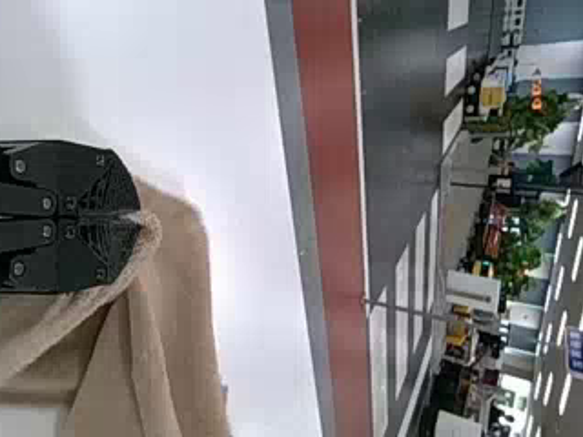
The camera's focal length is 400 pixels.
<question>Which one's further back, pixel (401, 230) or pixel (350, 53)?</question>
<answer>Pixel (401, 230)</answer>
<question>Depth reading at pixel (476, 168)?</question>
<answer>30 feet</answer>
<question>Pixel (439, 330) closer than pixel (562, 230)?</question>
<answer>Yes</answer>
